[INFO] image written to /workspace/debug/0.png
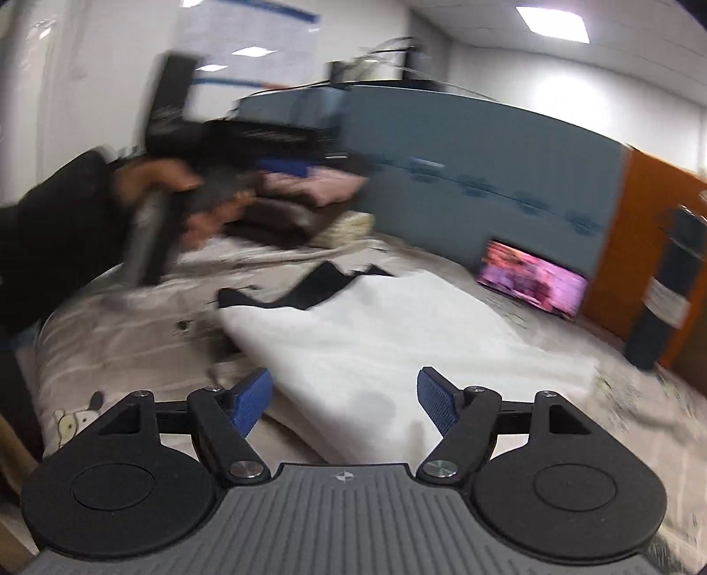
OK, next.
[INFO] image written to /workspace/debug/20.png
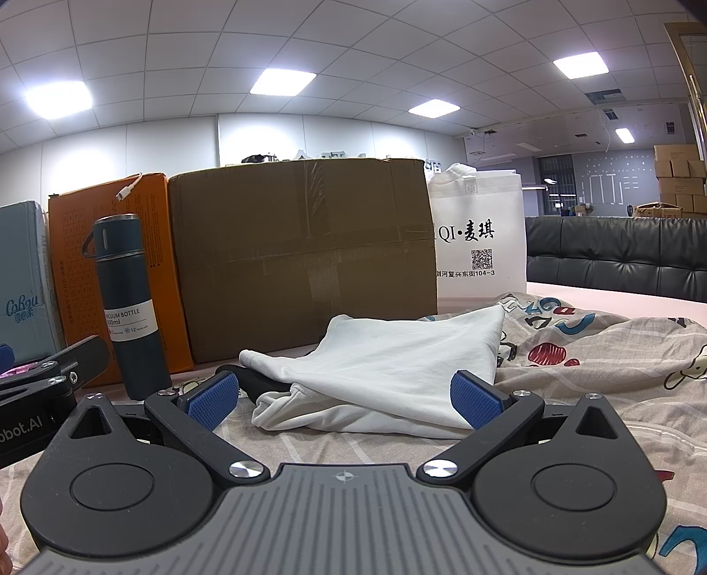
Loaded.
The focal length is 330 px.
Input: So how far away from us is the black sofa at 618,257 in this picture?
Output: approx. 1.138 meters
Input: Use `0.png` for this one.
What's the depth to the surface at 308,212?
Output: approx. 0.446 meters
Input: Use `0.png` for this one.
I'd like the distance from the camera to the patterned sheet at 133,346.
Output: approx. 0.229 meters
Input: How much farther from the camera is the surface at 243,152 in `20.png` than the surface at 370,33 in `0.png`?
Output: 1.211 meters
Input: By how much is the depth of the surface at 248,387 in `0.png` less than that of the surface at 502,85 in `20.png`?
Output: 3.035 meters
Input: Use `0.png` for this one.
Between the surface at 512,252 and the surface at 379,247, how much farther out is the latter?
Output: approx. 0.077 meters
